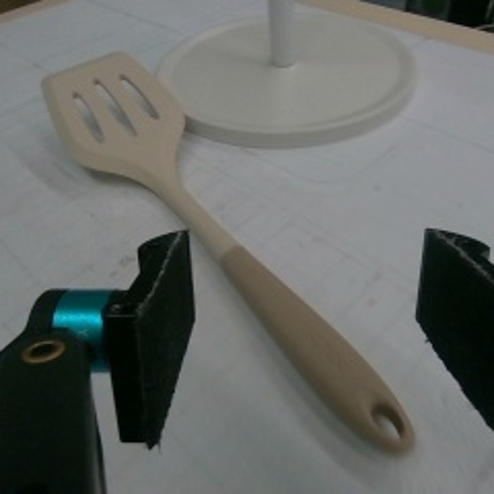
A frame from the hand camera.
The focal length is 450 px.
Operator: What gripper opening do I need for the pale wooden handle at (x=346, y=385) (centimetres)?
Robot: about 2.3 cm
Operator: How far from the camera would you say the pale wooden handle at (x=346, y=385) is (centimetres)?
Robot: about 16.8 cm
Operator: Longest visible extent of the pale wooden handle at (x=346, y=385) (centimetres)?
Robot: about 11.7 cm
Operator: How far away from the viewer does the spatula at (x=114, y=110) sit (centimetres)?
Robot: about 30.0 cm
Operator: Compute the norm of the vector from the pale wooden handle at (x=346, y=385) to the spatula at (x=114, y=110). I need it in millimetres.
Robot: about 235 mm
